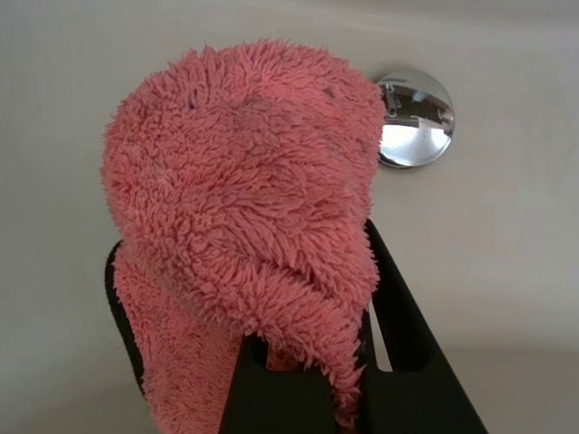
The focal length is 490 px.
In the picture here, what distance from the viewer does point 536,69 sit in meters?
0.375

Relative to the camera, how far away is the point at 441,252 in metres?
0.353

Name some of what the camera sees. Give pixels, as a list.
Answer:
- towel (246, 192)

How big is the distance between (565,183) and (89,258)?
0.338m

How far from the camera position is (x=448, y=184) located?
36.4 centimetres

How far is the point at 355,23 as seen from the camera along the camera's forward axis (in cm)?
35.6

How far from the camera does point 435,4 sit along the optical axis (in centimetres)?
36.0

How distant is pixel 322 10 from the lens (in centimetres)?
35.2

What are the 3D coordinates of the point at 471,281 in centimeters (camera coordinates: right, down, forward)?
(12.9, 4.6, 35.0)

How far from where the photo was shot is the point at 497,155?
37.0 cm

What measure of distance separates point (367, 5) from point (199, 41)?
0.121 meters

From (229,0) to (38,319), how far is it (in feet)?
0.781

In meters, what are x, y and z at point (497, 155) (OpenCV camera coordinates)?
(0.153, -0.045, 0.370)

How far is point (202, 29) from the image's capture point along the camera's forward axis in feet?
1.097
